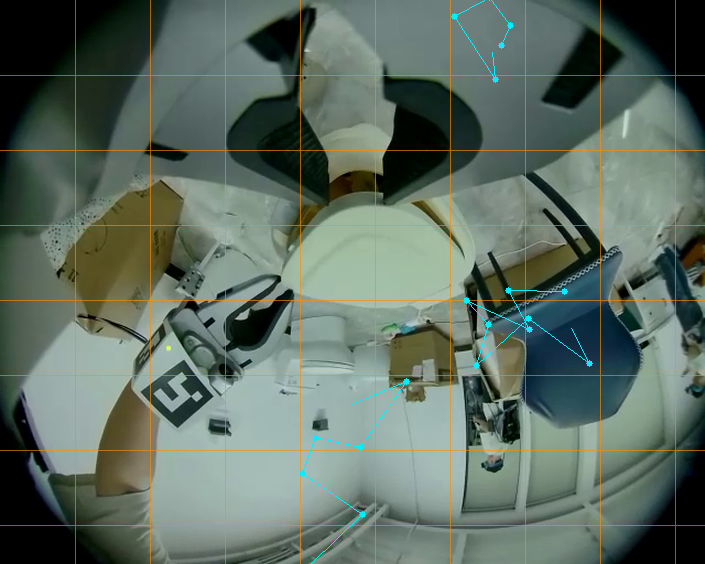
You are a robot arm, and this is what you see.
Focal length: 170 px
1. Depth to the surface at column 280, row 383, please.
4 ft
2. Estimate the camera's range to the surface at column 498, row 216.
2 ft
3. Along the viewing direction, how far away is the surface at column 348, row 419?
7 ft
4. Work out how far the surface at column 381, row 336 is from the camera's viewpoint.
6 ft
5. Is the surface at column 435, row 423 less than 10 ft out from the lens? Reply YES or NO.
YES
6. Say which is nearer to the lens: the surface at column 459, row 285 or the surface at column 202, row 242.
the surface at column 459, row 285
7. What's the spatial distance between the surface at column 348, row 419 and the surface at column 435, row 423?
4 ft
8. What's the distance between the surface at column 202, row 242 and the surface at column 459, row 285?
4 ft
